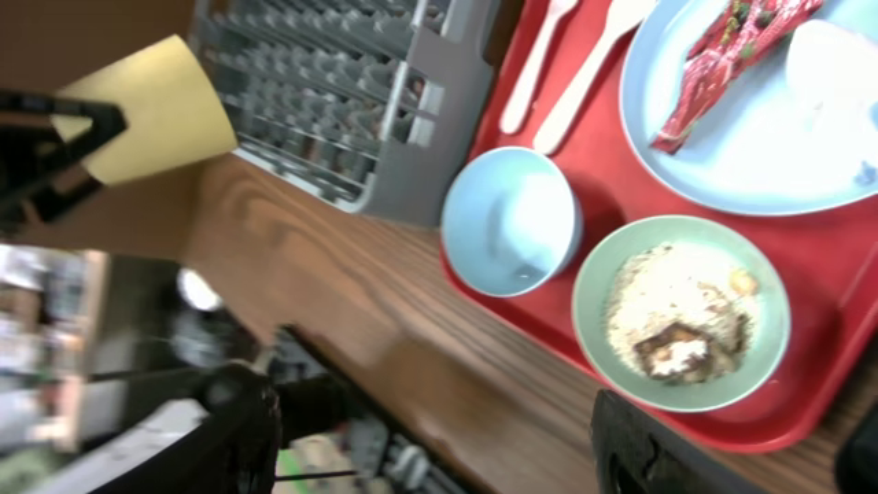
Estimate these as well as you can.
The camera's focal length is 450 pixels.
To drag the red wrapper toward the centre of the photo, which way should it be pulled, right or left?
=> left
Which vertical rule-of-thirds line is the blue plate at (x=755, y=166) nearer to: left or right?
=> right
